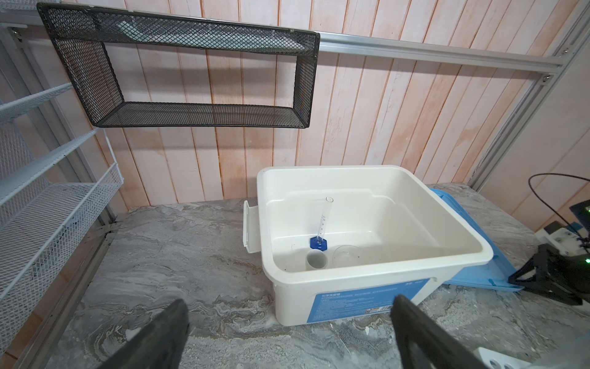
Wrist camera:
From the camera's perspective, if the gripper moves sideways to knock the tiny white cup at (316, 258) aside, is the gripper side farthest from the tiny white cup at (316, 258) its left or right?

left

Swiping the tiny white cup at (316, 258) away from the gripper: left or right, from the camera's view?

right

